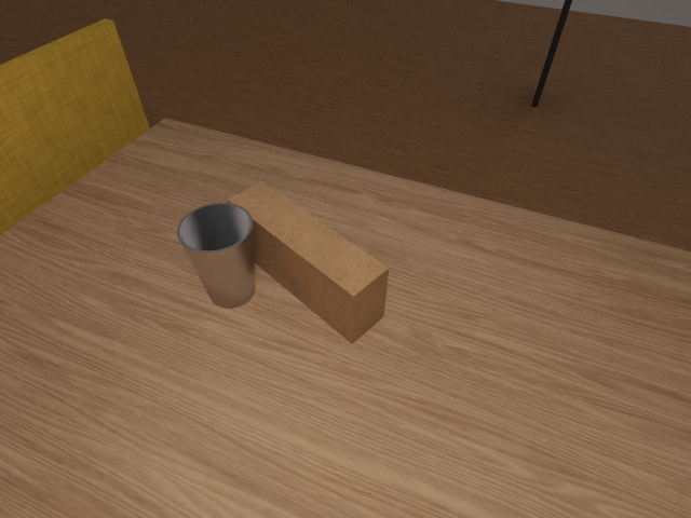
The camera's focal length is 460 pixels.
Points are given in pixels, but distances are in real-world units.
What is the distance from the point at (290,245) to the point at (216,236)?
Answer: Around 11 cm
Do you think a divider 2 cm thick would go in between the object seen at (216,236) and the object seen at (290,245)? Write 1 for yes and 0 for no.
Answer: 0
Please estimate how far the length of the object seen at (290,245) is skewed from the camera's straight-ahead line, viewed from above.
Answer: Around 46°
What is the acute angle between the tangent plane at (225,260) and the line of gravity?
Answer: Around 6°
